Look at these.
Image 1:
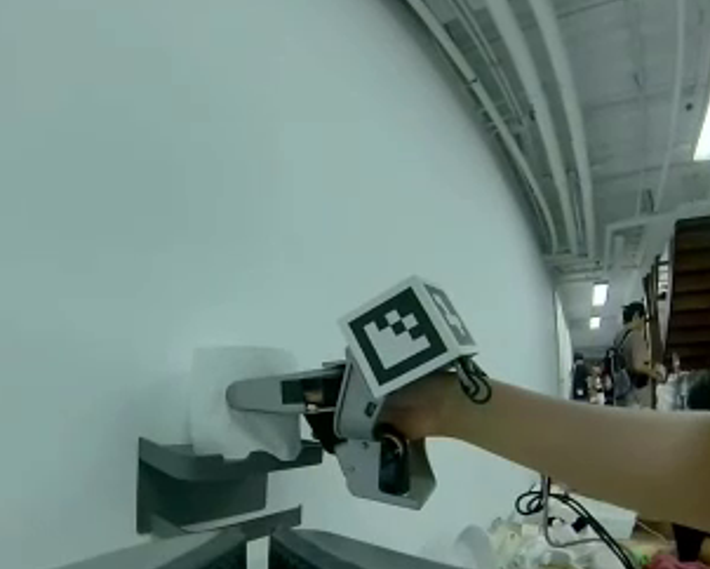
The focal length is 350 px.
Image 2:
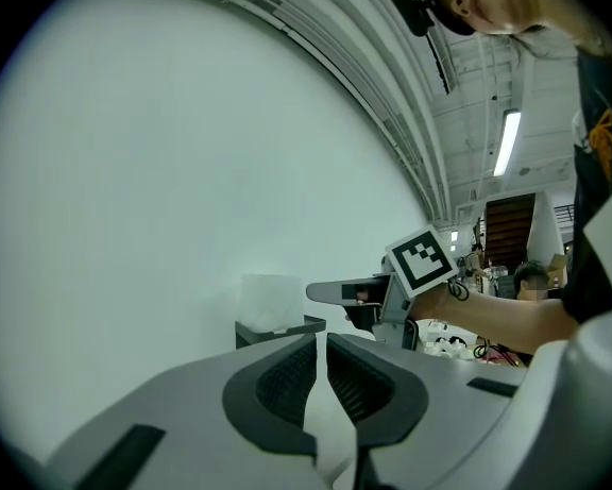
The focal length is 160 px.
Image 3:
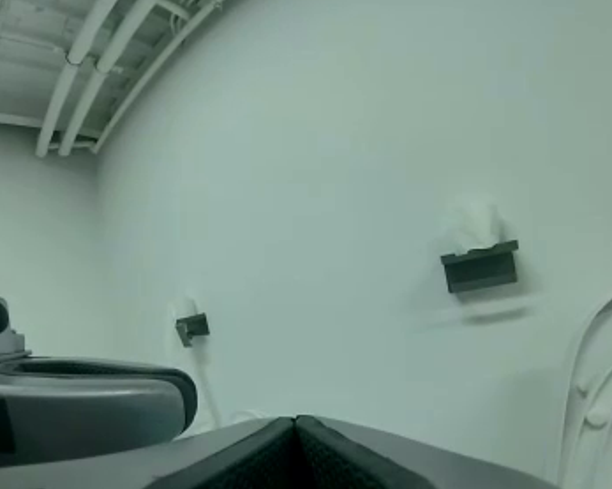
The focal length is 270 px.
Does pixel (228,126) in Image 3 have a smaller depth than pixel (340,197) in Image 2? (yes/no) no
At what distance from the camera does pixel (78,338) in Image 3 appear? about 147.1cm
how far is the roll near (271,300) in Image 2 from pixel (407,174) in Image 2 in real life about 261.9cm
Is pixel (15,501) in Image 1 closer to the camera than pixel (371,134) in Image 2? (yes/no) yes
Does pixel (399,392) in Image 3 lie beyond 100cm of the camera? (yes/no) no
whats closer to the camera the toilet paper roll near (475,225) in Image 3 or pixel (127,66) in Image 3 the toilet paper roll near (475,225) in Image 3
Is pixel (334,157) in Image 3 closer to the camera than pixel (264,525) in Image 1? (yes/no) no
